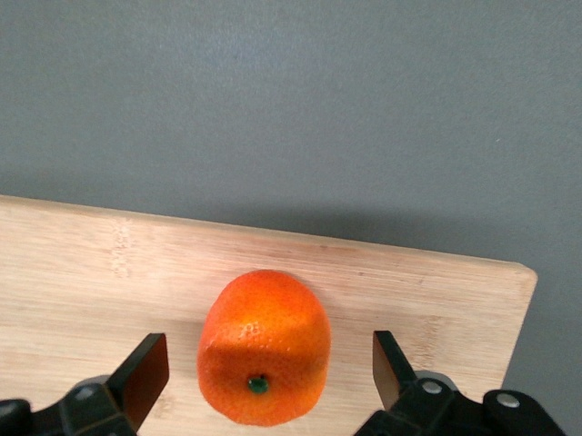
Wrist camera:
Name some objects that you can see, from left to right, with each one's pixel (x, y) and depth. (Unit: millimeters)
- wooden cutting board: [81, 287]; 200 mm
- orange fruit: [264, 351]; 145 mm

